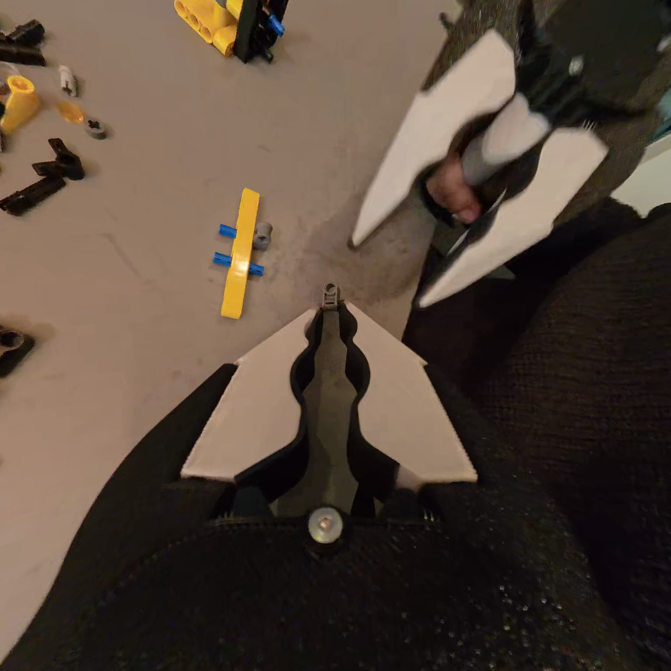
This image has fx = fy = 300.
Q1. please estimate depth for the surface at (415,211)
Measure in cm. A rough figure will do.
A1. 24 cm

Q2. Give the depth of the surface at (217,475) relative to the camera. Measure in cm. A rough figure will do.
A2. 6 cm

Q3. How far away does the surface at (88,66) sit from the point where this was shot? Measure in cm. A rough figure will do.
A3. 13 cm

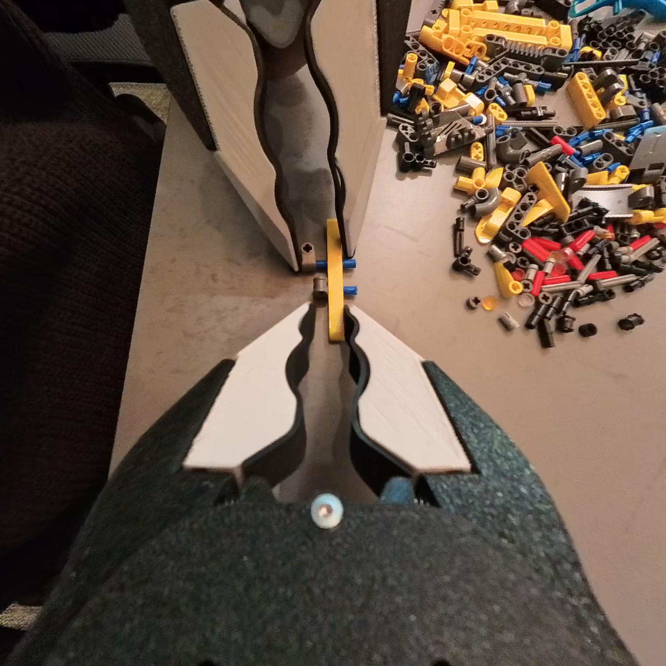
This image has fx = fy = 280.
Q4. please estimate depth for the surface at (27,14)
Measure in cm. A rough figure will do.
A4. 20 cm

Q5. Give the depth of the surface at (515,124) relative to the camera. Measure in cm. A rough figure will do.
A5. 19 cm

Q6. How far away does the surface at (555,69) sit from the point where this was shot? Measure in cm. A rough figure will do.
A6. 20 cm

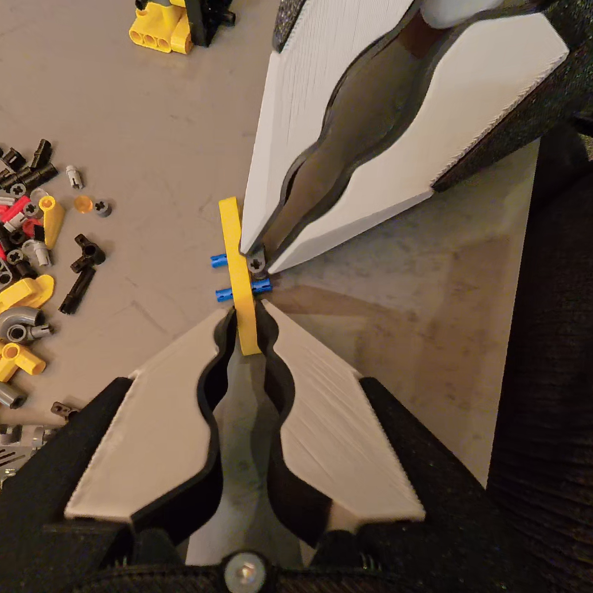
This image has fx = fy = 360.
Q7. please estimate depth for the surface at (86,92)
Measure in cm. A rough figure will do.
A7. 19 cm

Q8. Give the depth of the surface at (207,532) relative to the camera. Measure in cm. A rough figure will do.
A8. 12 cm

Q9. How far away does the surface at (213,205) sit from the point where this was shot? Measure in cm. A rough figure will do.
A9. 17 cm

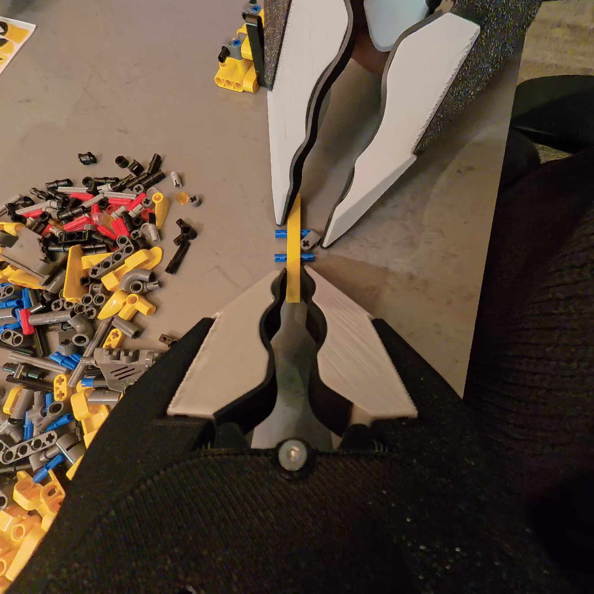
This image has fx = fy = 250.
Q10. please estimate depth for the surface at (575,99)
Measure in cm. A rough figure will do.
A10. 26 cm

Q11. Give the depth of the surface at (225,400) relative to the camera. Measure in cm. A rough figure will do.
A11. 7 cm

Q12. How far away does the surface at (211,104) sit from the point where this was shot? Measure in cm. A rough figure will do.
A12. 19 cm

